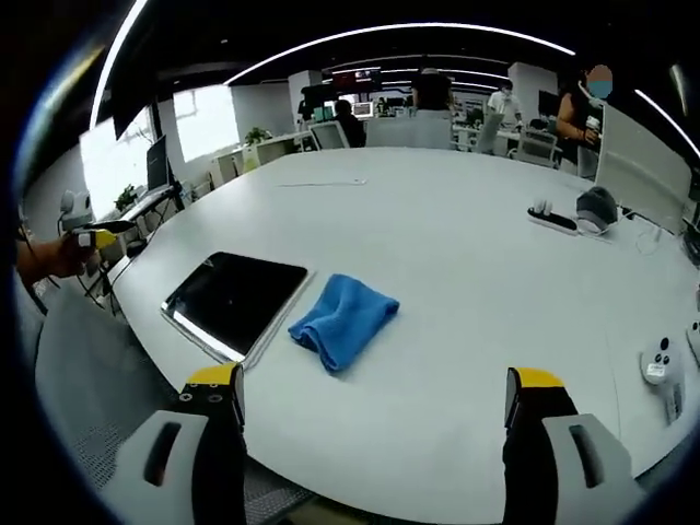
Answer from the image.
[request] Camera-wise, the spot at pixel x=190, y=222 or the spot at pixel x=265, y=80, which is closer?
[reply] the spot at pixel x=190, y=222
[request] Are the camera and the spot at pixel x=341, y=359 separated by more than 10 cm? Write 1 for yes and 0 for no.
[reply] 1
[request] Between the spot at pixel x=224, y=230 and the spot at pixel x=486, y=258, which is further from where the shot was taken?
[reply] the spot at pixel x=224, y=230
